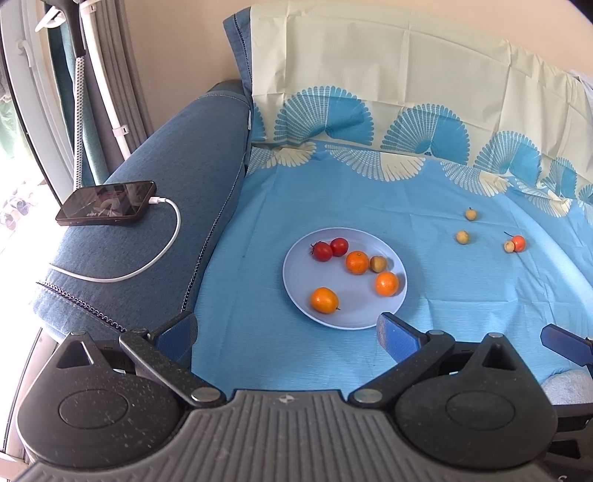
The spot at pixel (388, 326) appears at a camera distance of 123 mm.
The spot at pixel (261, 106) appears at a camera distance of 631 mm.
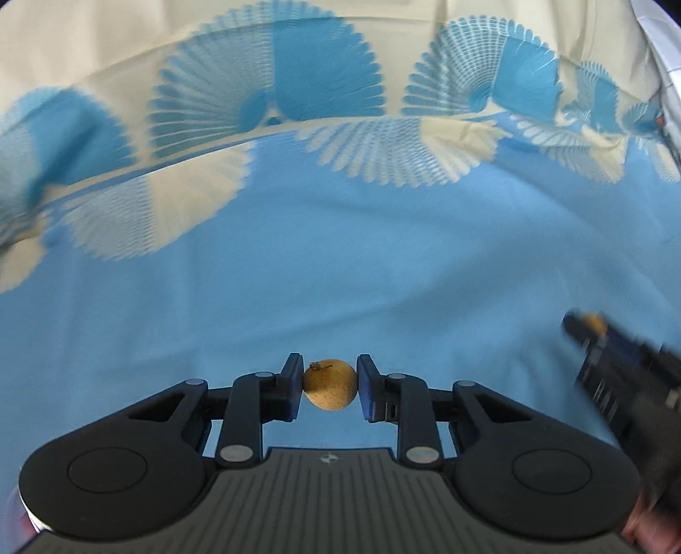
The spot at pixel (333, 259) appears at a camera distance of 247 mm.
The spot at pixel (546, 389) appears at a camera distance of 184 mm.
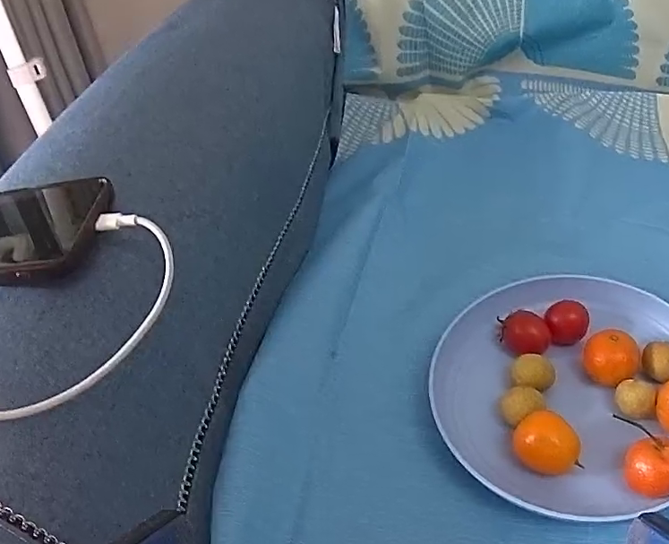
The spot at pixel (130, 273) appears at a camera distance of 346 mm.
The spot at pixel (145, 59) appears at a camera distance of 541 mm.
